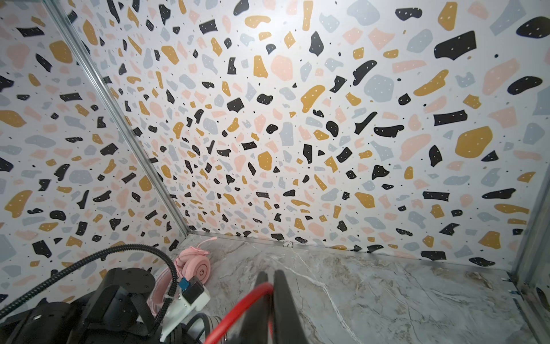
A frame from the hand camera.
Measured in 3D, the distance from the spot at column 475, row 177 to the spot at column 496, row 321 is 28.8 cm.
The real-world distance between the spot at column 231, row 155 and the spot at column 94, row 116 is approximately 54.5 cm.
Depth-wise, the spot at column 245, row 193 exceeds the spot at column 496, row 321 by 33.7 cm.
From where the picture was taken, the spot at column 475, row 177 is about 43.2 cm away.
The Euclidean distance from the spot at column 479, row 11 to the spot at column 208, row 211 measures 95.3 cm.
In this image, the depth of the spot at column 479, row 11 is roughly 32.4 cm.
